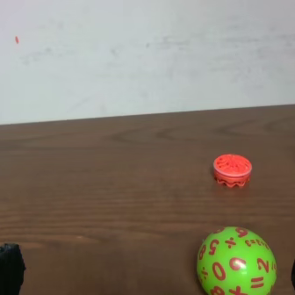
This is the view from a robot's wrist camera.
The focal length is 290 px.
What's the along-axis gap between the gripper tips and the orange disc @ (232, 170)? Around 27 centimetres
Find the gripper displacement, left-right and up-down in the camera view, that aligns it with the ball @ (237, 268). Right 6 centimetres and down 9 centimetres
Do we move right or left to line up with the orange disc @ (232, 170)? Right
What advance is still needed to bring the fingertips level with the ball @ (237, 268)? Around 8 centimetres
